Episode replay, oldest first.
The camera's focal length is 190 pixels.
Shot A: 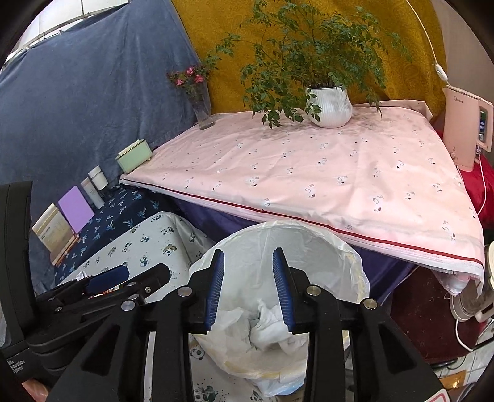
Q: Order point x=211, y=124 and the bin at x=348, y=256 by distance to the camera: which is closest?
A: the bin at x=348, y=256
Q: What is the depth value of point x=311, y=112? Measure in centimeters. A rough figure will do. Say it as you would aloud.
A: fifty-three centimetres
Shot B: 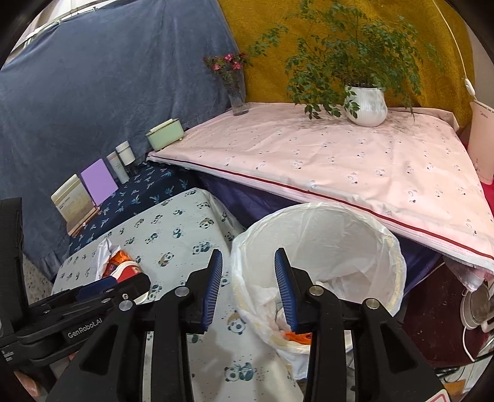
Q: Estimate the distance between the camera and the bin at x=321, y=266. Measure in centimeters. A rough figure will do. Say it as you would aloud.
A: forty-one centimetres
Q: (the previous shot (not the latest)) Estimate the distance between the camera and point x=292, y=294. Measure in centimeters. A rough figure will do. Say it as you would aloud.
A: eight centimetres
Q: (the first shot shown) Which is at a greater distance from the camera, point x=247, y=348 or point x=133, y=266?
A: point x=133, y=266
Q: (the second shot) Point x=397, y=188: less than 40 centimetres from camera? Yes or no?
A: yes
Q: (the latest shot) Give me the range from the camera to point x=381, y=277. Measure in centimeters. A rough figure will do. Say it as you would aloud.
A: twenty-three centimetres
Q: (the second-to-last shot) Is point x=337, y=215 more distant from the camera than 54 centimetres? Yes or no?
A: no
